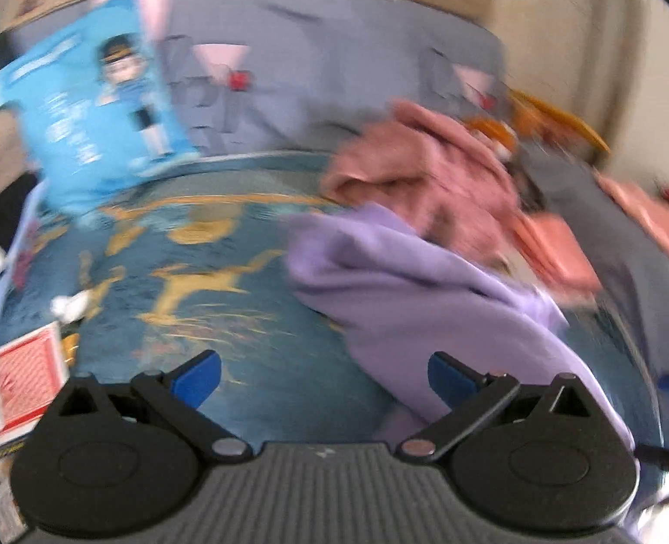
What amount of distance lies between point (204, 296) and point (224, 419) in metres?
0.15

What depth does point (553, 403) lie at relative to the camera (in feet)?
0.22

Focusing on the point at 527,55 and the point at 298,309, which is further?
the point at 527,55

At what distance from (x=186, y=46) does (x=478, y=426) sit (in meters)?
0.81

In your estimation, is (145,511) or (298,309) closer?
(145,511)

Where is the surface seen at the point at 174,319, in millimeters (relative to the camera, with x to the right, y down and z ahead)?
(-172, 51, 315)

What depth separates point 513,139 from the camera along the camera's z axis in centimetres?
62.8

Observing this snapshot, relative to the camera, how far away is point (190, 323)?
313 mm

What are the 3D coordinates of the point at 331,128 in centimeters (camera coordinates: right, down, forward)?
(-0.6, -32.3, 67.6)

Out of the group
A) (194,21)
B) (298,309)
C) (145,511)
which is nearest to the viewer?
(145,511)

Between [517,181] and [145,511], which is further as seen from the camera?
[517,181]

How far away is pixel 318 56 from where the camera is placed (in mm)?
600

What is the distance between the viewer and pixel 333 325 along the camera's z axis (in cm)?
33.7

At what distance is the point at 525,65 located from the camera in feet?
2.83

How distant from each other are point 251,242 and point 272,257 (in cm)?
4.5

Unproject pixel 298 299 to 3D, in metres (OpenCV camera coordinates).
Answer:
(-0.041, 0.031, 0.360)

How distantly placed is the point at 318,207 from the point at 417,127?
234 millimetres

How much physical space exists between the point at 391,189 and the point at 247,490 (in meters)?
0.51

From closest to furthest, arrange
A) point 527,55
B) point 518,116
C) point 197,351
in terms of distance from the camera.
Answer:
1. point 197,351
2. point 518,116
3. point 527,55

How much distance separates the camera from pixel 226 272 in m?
0.38

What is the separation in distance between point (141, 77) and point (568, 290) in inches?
32.56

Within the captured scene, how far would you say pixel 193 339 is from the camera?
0.30 metres

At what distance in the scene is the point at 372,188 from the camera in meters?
0.52
